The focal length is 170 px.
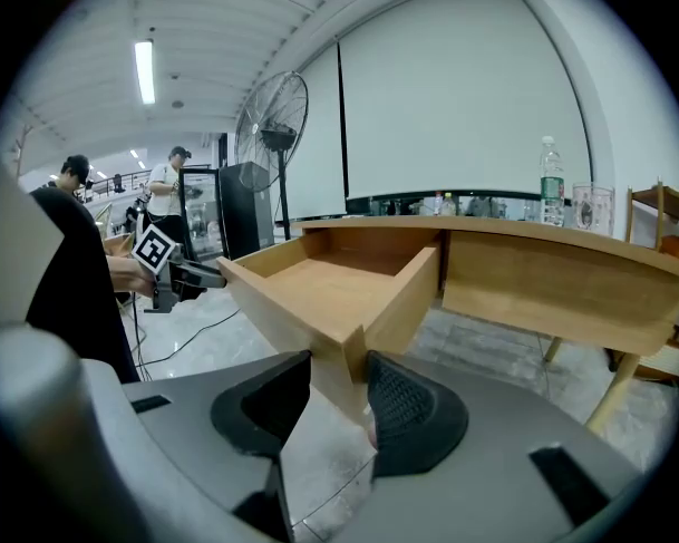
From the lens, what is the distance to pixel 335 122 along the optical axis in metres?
1.269

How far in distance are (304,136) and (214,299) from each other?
1.878 m

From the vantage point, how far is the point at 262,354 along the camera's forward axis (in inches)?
22.22

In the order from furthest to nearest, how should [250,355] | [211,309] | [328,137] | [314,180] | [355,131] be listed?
[314,180] > [328,137] > [355,131] > [211,309] > [250,355]

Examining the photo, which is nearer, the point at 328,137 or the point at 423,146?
the point at 423,146

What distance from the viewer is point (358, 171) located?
4.184ft

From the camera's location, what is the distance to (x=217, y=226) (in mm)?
1377

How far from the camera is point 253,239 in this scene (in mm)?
1441

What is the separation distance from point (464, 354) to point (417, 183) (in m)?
1.021

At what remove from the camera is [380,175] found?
3.783 feet

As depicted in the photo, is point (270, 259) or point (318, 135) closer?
point (270, 259)

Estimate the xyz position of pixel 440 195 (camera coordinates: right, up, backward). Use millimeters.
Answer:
(624, 468, -892)

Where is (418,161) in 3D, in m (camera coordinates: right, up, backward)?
(0.518, 0.726, -0.928)

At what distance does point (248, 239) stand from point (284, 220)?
64.8 cm

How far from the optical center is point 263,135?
0.794 meters

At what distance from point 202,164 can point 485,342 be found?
9.048 metres

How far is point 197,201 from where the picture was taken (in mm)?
1156
